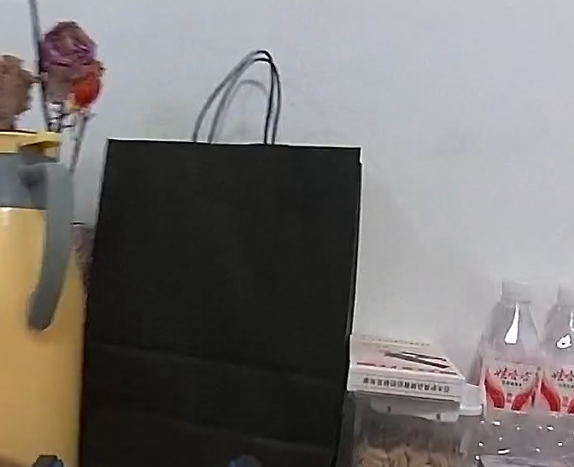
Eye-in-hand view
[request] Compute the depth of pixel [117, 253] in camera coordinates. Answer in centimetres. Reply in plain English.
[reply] Approximately 59.5 cm.
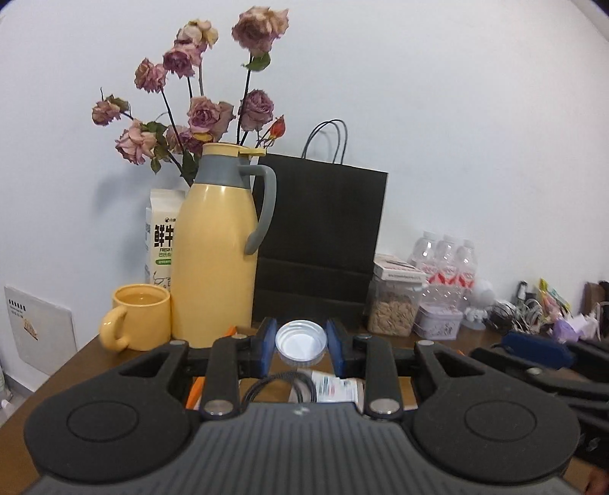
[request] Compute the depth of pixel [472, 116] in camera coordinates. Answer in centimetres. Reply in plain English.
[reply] Approximately 61.3 cm.
